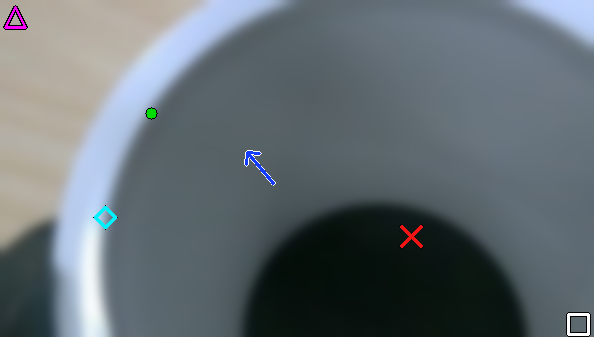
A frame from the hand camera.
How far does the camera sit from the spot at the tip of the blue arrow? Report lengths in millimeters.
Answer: about 97mm
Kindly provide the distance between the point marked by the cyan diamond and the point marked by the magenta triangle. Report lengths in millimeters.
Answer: about 177mm
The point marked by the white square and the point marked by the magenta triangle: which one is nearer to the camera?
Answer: the point marked by the white square
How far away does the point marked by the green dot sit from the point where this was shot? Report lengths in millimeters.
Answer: about 79mm
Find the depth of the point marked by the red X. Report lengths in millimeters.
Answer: about 133mm
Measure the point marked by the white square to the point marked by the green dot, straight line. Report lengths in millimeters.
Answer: about 71mm
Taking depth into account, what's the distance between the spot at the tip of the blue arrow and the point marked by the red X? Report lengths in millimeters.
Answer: about 52mm
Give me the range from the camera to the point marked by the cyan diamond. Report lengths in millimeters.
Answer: about 74mm
